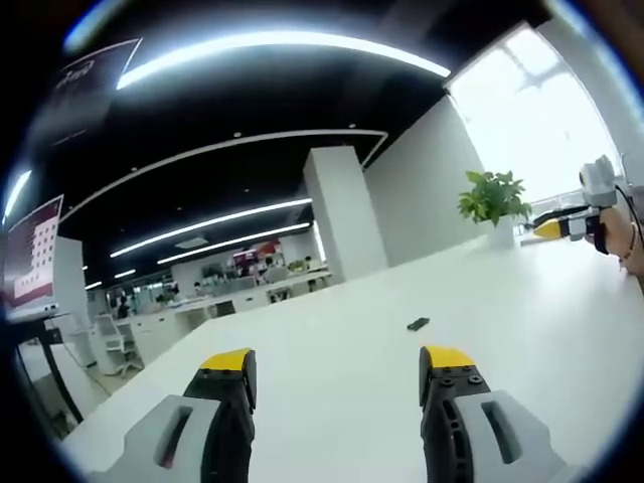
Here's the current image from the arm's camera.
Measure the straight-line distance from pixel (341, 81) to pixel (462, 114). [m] 1.46 m.
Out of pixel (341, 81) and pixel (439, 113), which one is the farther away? Pixel (439, 113).
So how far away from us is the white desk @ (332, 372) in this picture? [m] 0.25 m.
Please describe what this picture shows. The picture shows a wide-angle view from a gripper with two yellow-tipped fingers over a white surface in a large office with a dark ceiling and long strip lights, with a leafy plant and another robotic device on the right.
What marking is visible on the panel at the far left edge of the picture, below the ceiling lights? A grid resembling a calendar
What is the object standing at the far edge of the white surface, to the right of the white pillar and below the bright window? It is a green leafy plant.
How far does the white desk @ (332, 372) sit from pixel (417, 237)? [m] 3.17 m.
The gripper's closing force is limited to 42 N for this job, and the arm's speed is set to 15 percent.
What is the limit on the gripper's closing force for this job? 42 N
